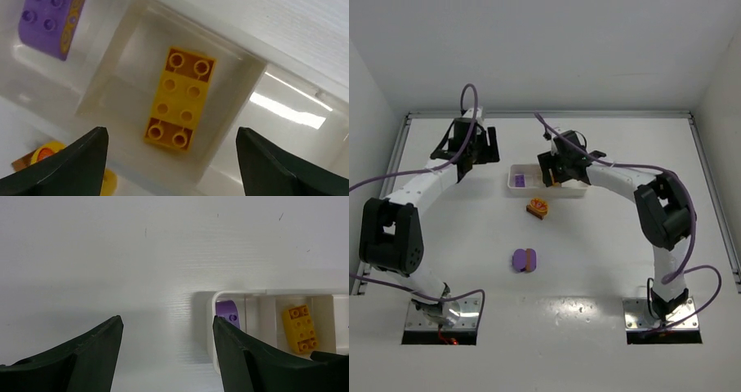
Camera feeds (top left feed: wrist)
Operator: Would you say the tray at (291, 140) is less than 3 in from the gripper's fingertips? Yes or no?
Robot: No
